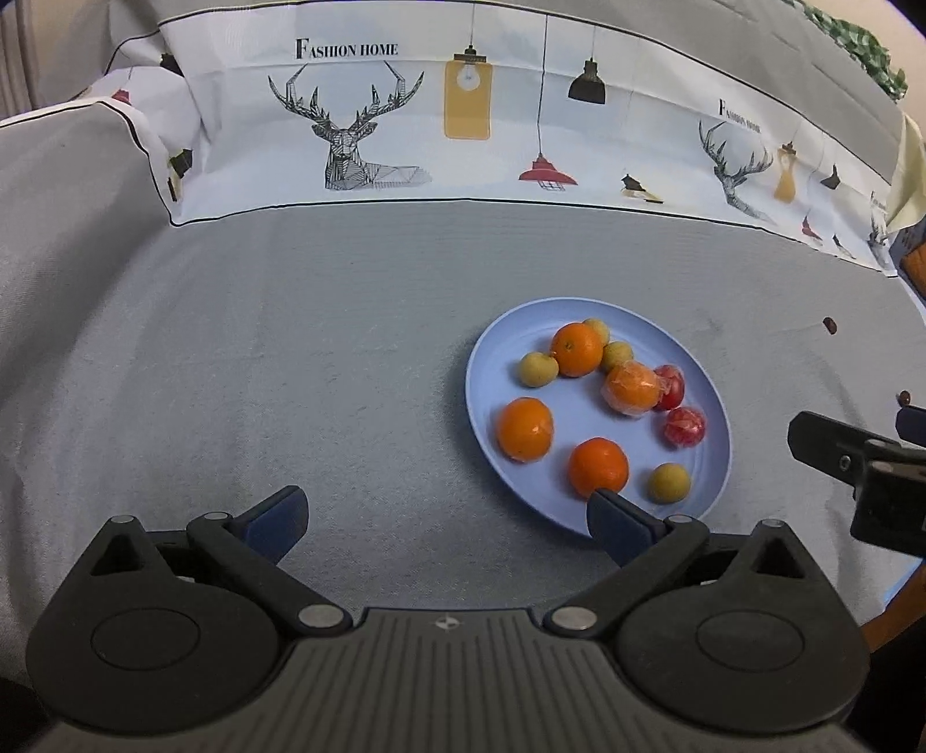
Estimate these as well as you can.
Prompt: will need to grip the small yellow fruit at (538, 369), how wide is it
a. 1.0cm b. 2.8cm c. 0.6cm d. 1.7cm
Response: b

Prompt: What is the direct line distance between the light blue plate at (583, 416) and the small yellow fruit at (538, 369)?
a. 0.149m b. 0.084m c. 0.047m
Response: c

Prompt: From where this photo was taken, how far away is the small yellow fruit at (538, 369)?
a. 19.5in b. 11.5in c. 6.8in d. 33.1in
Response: b

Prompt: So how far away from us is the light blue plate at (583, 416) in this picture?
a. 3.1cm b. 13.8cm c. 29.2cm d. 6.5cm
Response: c

